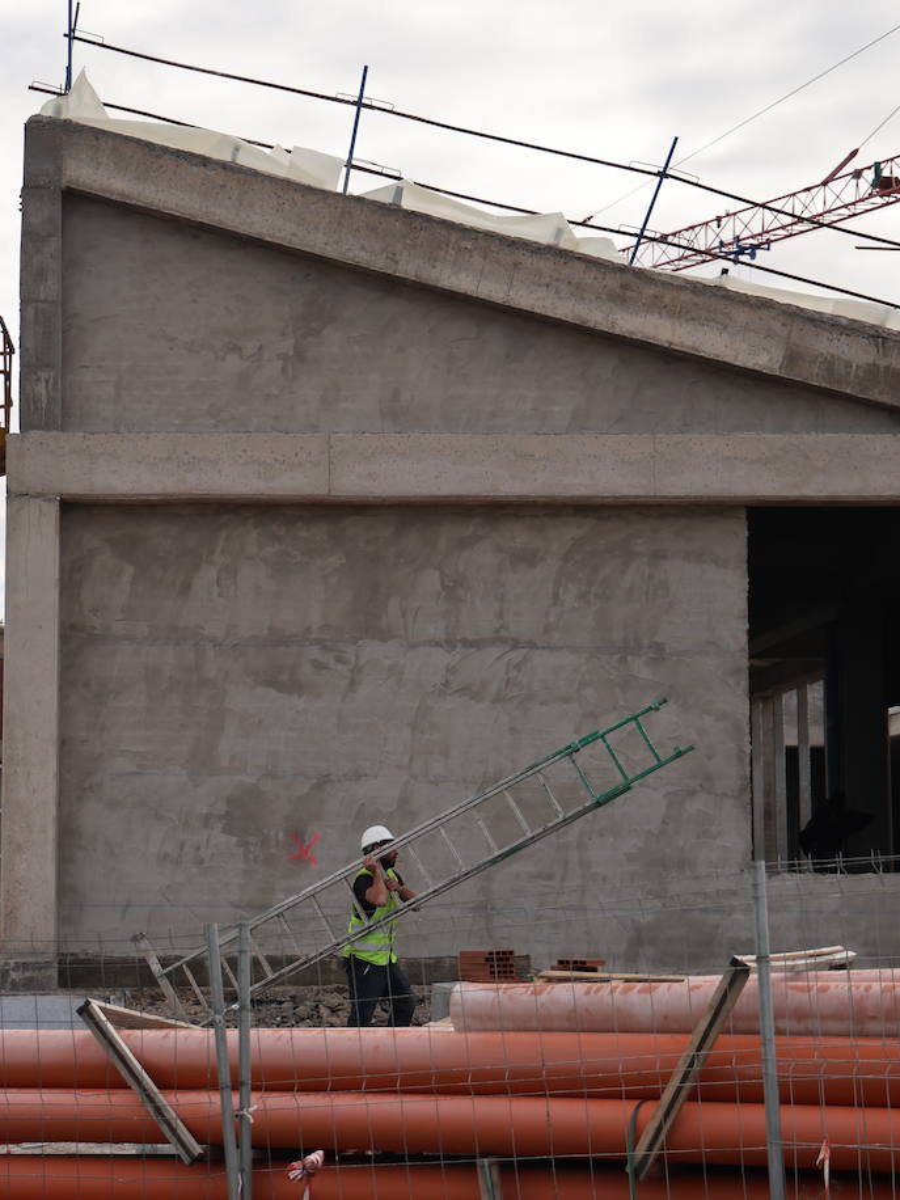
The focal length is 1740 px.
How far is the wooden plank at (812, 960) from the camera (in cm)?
787.1
